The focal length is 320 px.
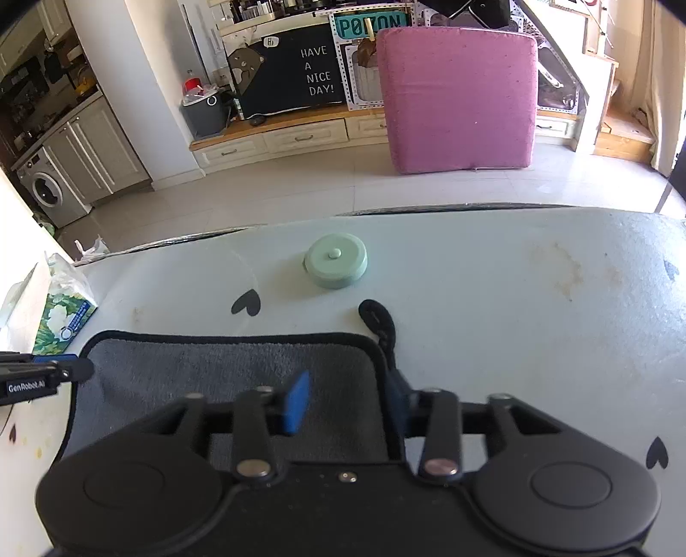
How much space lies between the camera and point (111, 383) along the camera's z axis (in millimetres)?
218

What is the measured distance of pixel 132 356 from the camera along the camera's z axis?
0.761 ft

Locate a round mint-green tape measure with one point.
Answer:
[337, 262]

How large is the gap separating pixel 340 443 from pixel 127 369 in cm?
19.8

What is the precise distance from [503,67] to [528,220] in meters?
1.324

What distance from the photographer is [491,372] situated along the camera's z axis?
19.2cm

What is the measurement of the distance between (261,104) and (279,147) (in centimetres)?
29.3

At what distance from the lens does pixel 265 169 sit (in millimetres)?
1739

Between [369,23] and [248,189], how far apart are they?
1.098m

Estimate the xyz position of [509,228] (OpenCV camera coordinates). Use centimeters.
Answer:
(14.5, -6.2, 25.8)

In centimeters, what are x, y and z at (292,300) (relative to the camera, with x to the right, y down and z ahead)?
(-4.5, 0.3, 25.1)

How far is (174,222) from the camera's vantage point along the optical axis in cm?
163.4

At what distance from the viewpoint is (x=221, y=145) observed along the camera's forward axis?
1.670 meters

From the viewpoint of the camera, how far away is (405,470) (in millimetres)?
57

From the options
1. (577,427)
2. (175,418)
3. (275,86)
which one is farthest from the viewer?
(275,86)

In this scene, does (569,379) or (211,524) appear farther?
(569,379)

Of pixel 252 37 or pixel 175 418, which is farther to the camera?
pixel 252 37

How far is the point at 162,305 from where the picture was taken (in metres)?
0.273
